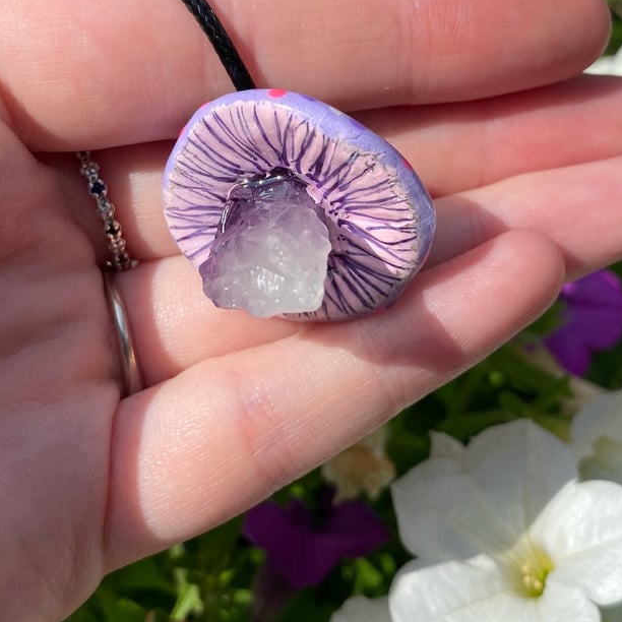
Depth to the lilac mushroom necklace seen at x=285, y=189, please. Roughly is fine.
18 centimetres
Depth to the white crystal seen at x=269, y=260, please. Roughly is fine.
17 centimetres
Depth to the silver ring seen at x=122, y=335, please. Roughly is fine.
20 centimetres
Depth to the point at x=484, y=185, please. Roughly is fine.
21 centimetres
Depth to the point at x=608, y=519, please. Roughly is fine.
19 centimetres
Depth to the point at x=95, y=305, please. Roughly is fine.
20 centimetres
